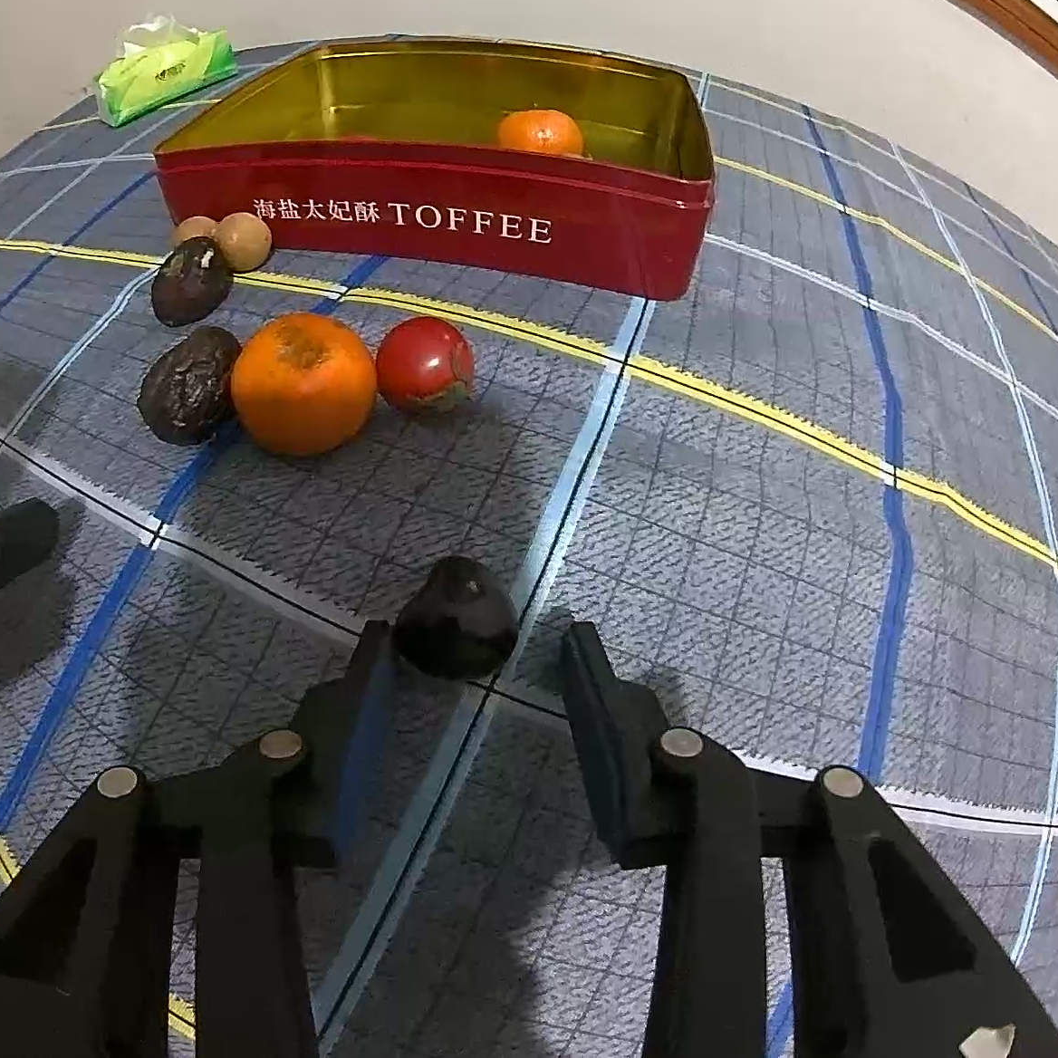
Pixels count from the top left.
<question>If you covered the half of the photo that does show the orange at <302, 380>, which half would stay visible, left or right?</question>
<answer>right</answer>
<question>If you stood facing the lens, would the green tissue pack be on your right compared to the tomato at <423, 360>?</question>
<answer>yes</answer>
<question>Would the NumPy slice img[:, img.shape[1] // 2:] include the dark round fruit at <187, 385>?</question>
<answer>no</answer>
<question>From the camera's perspective, is 'to the right of the dark round fruit at <187, 385>' a wrong description of where the tomato at <423, 360> is?</question>
<answer>no</answer>
<question>To slide the green tissue pack to the nearest side edge of the photo, which way should it move, left or right?</question>
<answer>left</answer>
<question>Would a depth camera at this viewpoint give the tomato at <423, 360> a greater depth reading than the green tissue pack?</question>
<answer>no</answer>
